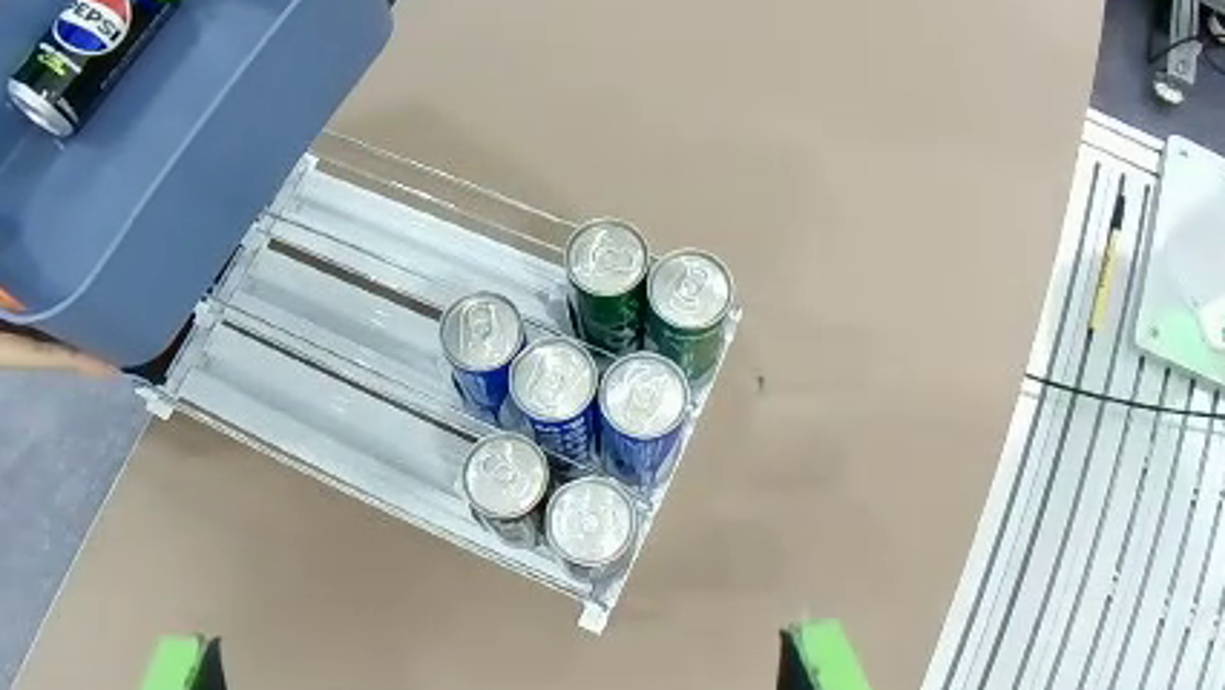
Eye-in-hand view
Q1. Does the left side of the frame lie nearer to the rack at <312, 355> than the right side does?
A1. yes

Q2. If the robot kept only the right half of the image, would the part of the rack at <312, 355> still be visible?
A2. no

